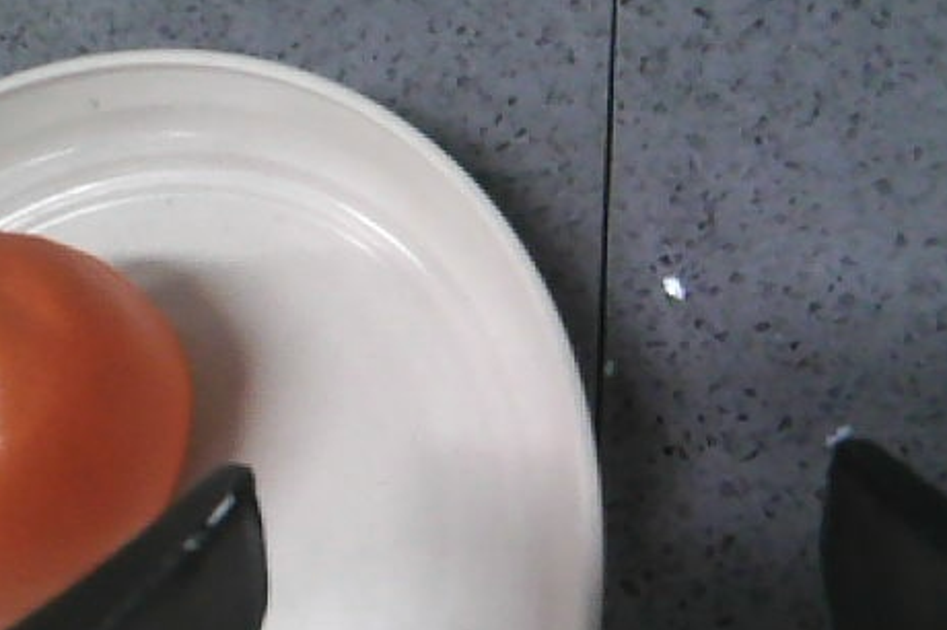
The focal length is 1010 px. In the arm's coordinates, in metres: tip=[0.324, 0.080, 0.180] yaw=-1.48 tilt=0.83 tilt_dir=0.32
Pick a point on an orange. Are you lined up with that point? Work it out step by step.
Orange: at (36, 377)
Where the gripper would land if lowered straight down: (649, 595)
Gap right in the image ≈ -0.082 m
Gap up in the image ≈ 0.028 m
Image right, in the arm's axes = (cos(yaw), sin(yaw)) = (cos(-1.48), sin(-1.48)) = (0.091, -0.996)
Image up, in the arm's axes = (-sin(yaw), cos(yaw)) = (0.996, 0.091)
Move = gap right * image right + gap up * image up = -0.082 * (0.091, -0.996) + 0.028 * (0.996, 0.091) = (0.020, 0.084) m
New position = tip + move = (0.324, 0.080) + (0.020, 0.084) = (0.344, 0.164) m
Distance to move = sqrt(0.020^2 + 0.084^2) = 0.086 m
Lined up (within 0.02 m)? 0.086 >= 0.02, so no
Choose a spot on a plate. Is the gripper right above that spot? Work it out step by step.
Plate: at (365, 318)
Where the gripper would land if lowered straight down: (649, 595)
Gap right in the image ≈ -0.050 m
Gap up in the image ≈ 0.051 m
Image right, in the arm's axes = (cos(yaw), sin(yaw)) = (cos(-1.48), sin(-1.48)) = (0.091, -0.996)
Image up, in the arm's axes = (-sin(yaw), cos(yaw)) = (0.996, 0.091)
Move = gap right * image right + gap up * image up = -0.050 * (0.091, -0.996) + 0.051 * (0.996, 0.091) = (0.046, 0.054) m
New position = tip + move = (0.324, 0.080) + (0.046, 0.054) = (0.370, 0.134) m
Distance to move = sqrt(0.046^2 + 0.054^2) = 0.071 m
Lined up (within 0.02 m)? 0.071 >= 0.02, so no
